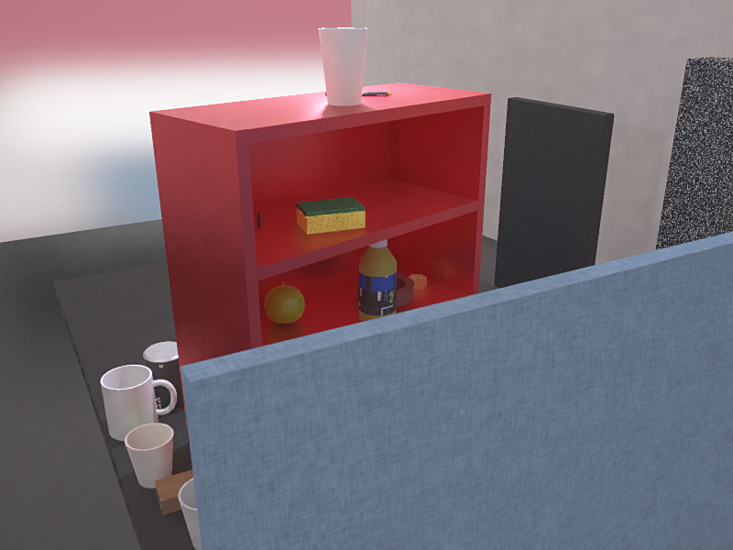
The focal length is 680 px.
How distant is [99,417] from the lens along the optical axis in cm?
122.1

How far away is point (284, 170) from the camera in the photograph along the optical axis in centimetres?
112.9

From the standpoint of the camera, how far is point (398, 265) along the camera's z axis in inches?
53.56

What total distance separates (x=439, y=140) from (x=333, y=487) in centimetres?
84.6

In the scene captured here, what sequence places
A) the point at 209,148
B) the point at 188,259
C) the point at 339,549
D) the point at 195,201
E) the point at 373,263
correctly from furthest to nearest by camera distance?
the point at 373,263, the point at 188,259, the point at 195,201, the point at 209,148, the point at 339,549

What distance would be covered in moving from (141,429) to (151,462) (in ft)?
0.22

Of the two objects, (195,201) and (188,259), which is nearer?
(195,201)

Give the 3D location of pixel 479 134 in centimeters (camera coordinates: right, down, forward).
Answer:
(18.8, -23.4, 113.3)

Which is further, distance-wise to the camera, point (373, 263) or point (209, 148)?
point (373, 263)

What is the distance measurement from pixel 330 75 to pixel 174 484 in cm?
64.0

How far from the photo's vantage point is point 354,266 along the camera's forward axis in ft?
4.29

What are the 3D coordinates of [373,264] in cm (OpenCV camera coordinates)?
(1.1, -1.7, 109.2)

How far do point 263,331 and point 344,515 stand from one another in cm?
65.4

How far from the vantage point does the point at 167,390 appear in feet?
3.98

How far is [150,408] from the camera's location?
1162 millimetres

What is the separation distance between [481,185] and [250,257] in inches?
18.70

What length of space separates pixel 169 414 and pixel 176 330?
24.1 cm

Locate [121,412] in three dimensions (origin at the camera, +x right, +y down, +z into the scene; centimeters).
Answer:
(-40.7, 22.9, 113.3)

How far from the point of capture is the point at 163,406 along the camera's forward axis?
4.015ft

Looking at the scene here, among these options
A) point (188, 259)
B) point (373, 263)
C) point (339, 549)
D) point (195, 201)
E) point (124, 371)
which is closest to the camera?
point (339, 549)

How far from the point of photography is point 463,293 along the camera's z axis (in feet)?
4.08

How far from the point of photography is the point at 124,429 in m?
1.15

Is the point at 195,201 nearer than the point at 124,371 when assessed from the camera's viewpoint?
Yes
